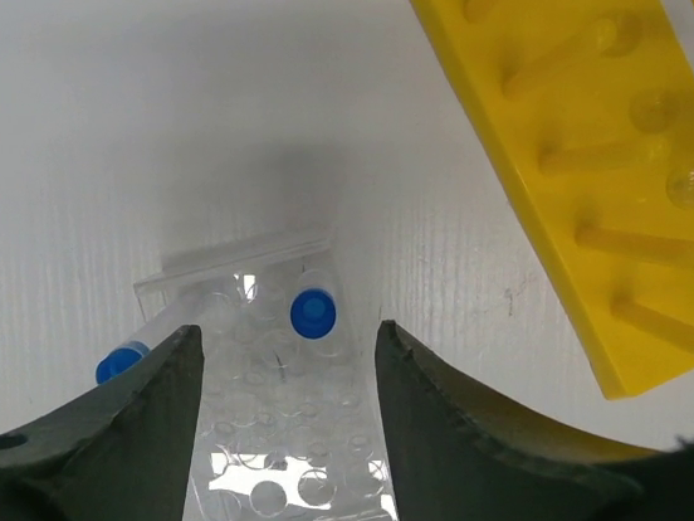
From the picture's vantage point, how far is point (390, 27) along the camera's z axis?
0.730ft

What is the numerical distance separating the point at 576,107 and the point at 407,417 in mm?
153

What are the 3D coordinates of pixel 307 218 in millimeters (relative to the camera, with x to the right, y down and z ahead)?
(-17, -18, 229)

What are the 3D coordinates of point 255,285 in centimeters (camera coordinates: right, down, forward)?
(-4.0, 1.1, 23.2)

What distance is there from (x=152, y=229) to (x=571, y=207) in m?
0.169

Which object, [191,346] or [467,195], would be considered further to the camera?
[467,195]

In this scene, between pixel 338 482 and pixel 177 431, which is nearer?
pixel 177 431

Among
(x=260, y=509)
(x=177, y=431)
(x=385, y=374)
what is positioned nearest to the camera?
(x=177, y=431)

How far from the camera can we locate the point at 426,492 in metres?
0.095

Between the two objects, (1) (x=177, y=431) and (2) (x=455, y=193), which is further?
(2) (x=455, y=193)

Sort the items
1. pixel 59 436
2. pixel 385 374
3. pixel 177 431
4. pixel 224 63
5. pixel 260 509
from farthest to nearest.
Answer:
pixel 260 509 > pixel 224 63 > pixel 385 374 > pixel 177 431 > pixel 59 436

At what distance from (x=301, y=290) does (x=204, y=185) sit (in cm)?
6.1

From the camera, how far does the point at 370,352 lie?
0.236 metres

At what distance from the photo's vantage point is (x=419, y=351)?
0.122 m

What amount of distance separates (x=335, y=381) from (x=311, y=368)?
1.2cm

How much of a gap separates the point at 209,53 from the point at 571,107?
0.144 metres

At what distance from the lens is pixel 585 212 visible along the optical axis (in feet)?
0.708

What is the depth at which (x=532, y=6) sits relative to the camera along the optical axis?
0.206m

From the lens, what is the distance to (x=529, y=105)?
212mm

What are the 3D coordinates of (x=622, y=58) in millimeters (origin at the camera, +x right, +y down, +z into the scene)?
(101, -74, 211)

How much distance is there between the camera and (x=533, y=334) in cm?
23.7

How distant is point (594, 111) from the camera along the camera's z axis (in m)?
0.212

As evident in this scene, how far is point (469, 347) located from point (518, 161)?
79 millimetres
